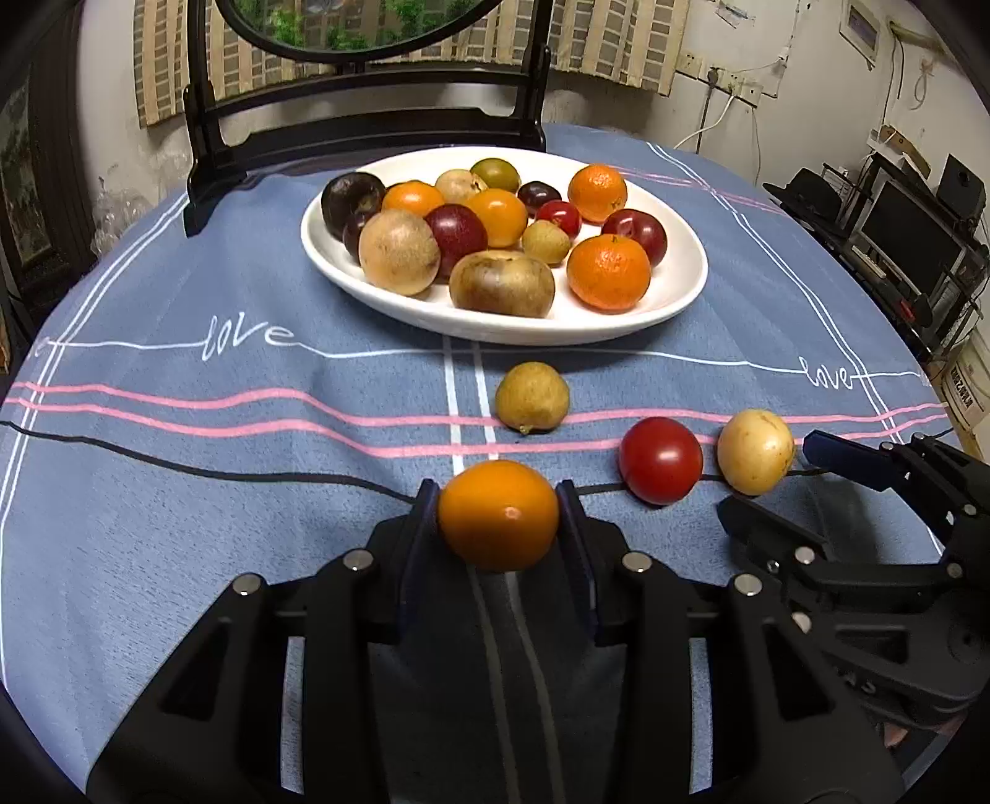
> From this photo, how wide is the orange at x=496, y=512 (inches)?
about 1.3 in
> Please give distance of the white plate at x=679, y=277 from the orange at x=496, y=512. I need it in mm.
about 180 mm
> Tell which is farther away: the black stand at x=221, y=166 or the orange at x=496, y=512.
the black stand
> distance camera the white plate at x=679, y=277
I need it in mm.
about 200 mm
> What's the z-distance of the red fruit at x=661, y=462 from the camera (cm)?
about 12.1 cm
